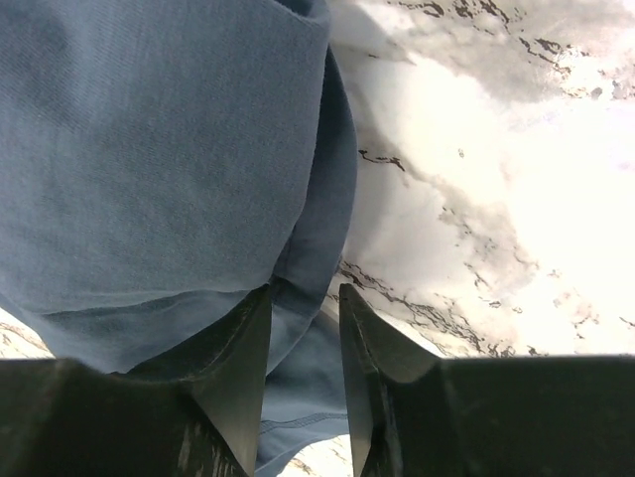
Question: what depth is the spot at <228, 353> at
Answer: about 0.083 m

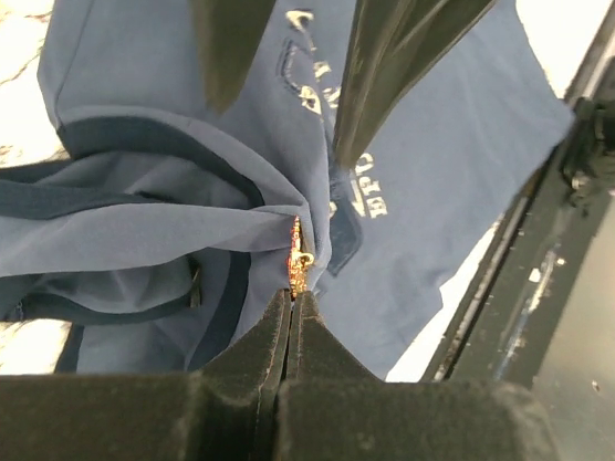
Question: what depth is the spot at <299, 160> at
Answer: about 0.191 m

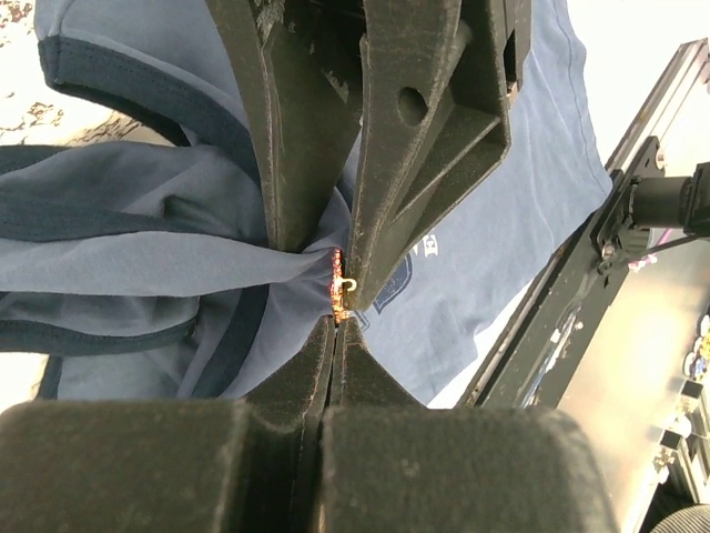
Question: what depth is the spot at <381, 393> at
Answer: about 0.083 m

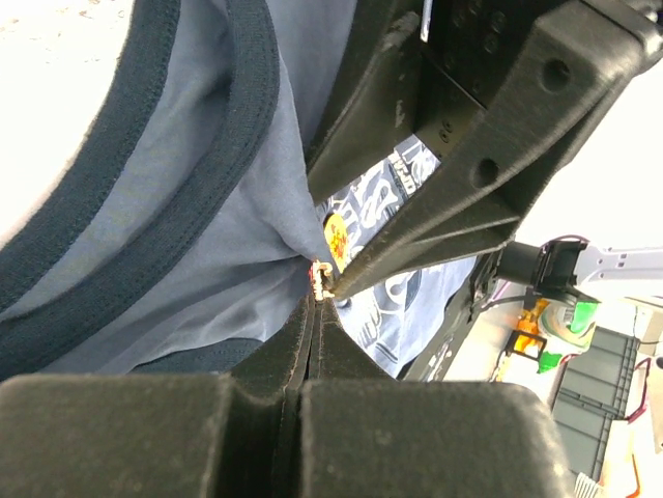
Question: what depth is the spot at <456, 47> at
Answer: about 0.142 m

